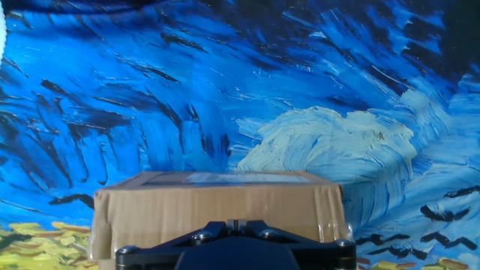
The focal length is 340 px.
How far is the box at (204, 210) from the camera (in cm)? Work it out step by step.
Real size ~ 20.7 cm
Endpoints: (92, 225), (341, 193)
Size in the image = sqrt((341 - 92)**2 + (225 - 193)**2) = 251 px
Distance from the camera = focal length * real size / size in the image = 340 * 20.7 / 251 = 28.0 cm
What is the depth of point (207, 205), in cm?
28.4
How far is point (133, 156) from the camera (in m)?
0.428
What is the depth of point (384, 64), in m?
0.438
